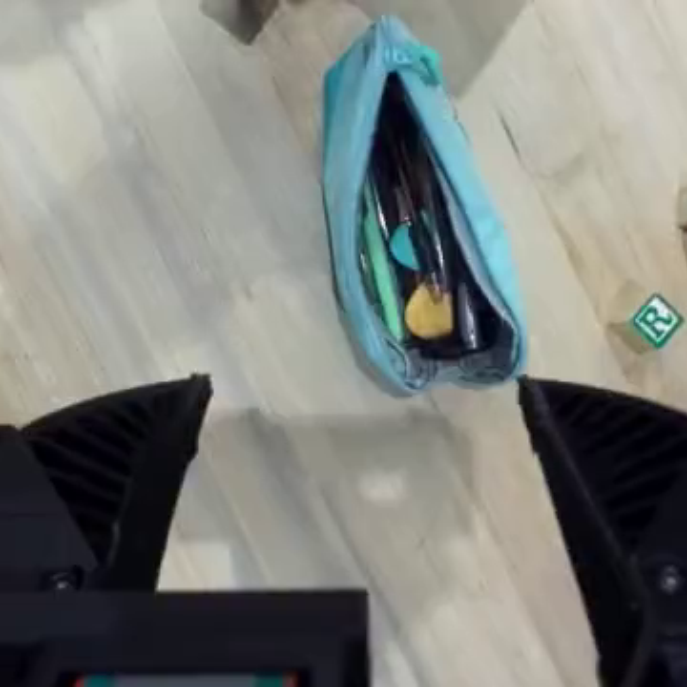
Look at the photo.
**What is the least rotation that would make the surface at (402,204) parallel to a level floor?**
35°

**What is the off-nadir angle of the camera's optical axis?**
8°

